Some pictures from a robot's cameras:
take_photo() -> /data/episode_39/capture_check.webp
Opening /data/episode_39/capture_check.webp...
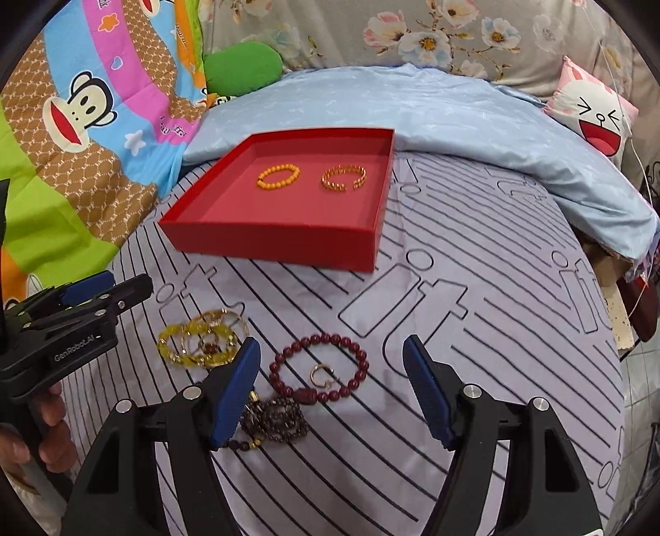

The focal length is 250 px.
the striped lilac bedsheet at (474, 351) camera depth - 16.4 cm
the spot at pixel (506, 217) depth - 24.9 cm
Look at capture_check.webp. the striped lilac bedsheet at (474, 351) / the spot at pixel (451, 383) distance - 10.8 cm
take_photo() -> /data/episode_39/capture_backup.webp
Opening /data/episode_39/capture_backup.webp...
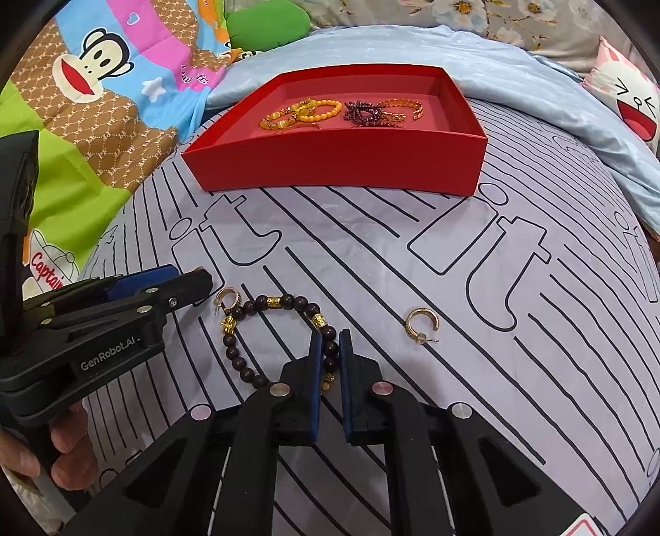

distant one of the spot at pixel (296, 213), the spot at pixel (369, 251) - the spot at pixel (296, 213)
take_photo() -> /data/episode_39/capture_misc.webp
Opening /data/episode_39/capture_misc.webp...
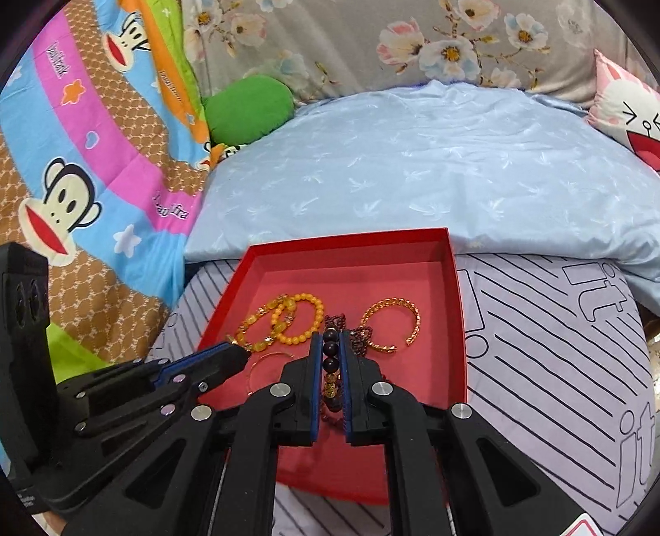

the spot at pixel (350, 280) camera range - 29.0 cm
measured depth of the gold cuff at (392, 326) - 23.6 cm
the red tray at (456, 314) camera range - 18.8 cm
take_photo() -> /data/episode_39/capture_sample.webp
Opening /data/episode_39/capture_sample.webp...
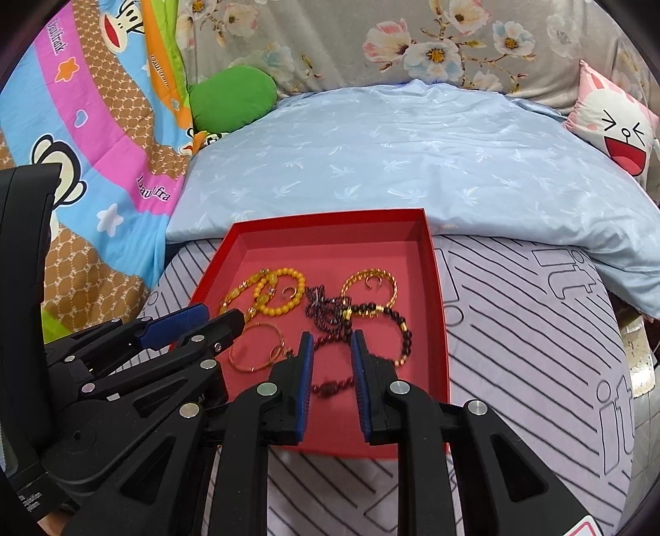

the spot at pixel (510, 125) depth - 45.8 cm
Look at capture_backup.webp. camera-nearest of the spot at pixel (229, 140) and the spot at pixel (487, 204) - the spot at pixel (487, 204)
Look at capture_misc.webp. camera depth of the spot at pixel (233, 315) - 28.0 cm
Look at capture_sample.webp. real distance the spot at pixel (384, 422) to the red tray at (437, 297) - 15.2 cm
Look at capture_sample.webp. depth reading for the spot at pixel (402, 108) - 57.9 cm
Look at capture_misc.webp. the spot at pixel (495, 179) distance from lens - 28.7 cm
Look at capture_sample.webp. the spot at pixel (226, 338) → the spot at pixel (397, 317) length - 15.5 cm
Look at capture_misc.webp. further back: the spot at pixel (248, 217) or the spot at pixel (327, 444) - the spot at pixel (248, 217)
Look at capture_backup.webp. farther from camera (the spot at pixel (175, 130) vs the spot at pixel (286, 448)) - the spot at pixel (175, 130)
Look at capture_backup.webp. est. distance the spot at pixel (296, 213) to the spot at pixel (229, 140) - 14.5 cm
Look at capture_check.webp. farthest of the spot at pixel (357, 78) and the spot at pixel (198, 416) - the spot at pixel (357, 78)
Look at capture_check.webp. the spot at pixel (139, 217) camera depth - 35.4 cm
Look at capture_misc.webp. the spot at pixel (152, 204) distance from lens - 42.4 cm
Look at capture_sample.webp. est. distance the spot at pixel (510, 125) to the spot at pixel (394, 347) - 66.9 cm
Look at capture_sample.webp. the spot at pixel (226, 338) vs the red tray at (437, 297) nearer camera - the spot at pixel (226, 338)
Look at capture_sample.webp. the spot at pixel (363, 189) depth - 33.0 cm
